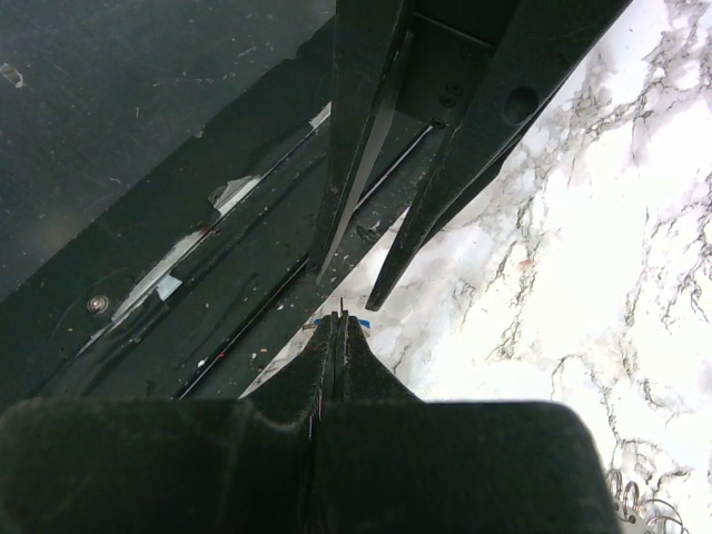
| measured depth of the spot at pixel (x=586, y=279) (m) | 0.310 |
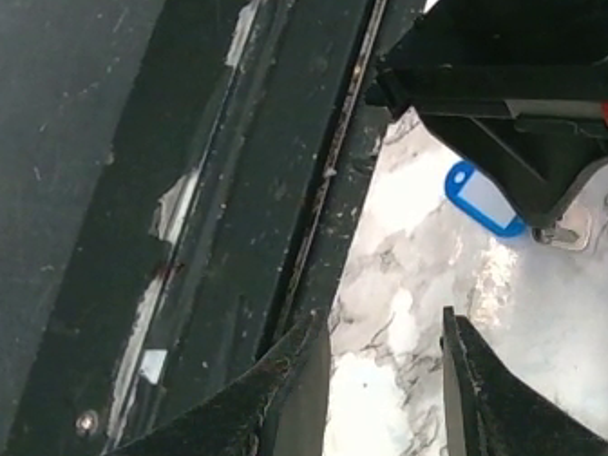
| measured depth of the spot at pixel (x=169, y=245) (m) | 0.366 |
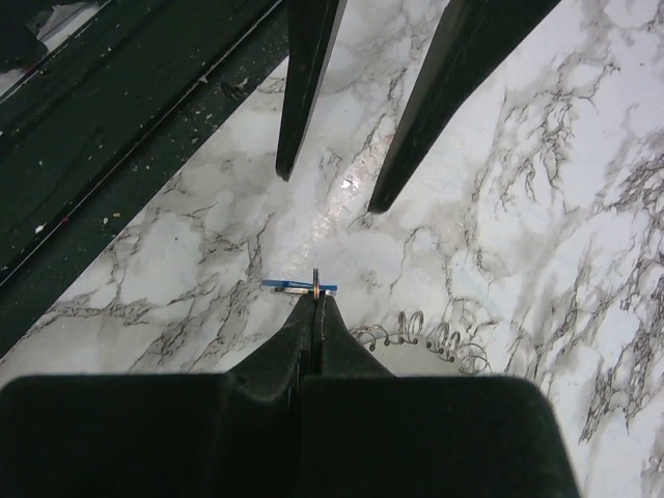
| measured depth of the spot at pixel (x=222, y=123) (m) | 0.261 |
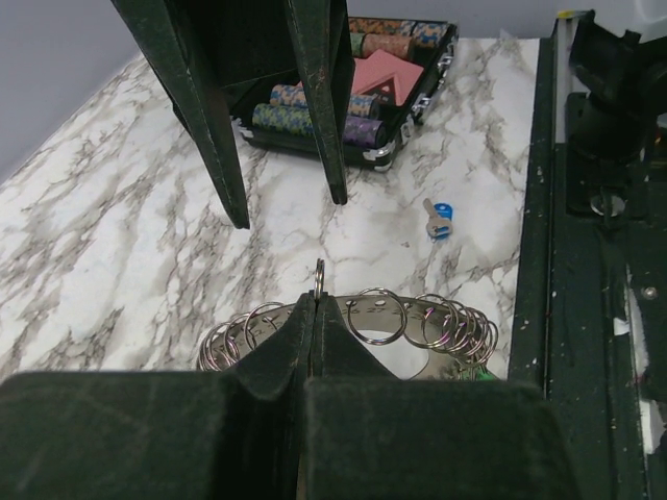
| measured depth of the spot at pixel (x=569, y=378) (m) | 0.318 |
